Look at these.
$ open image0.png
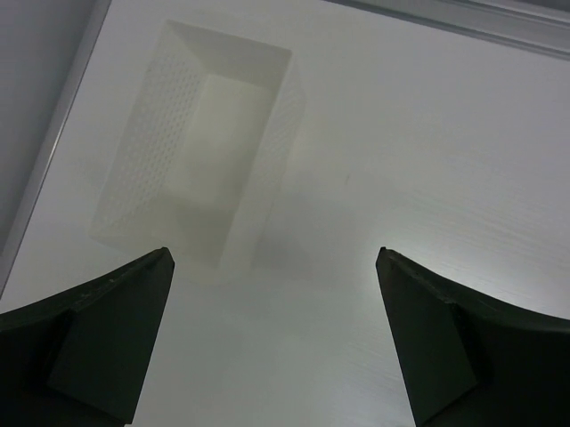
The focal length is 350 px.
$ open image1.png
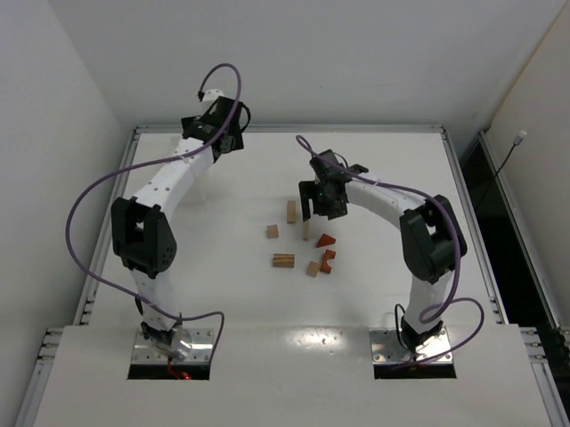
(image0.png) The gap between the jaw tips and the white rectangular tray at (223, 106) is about 27.6 cm.
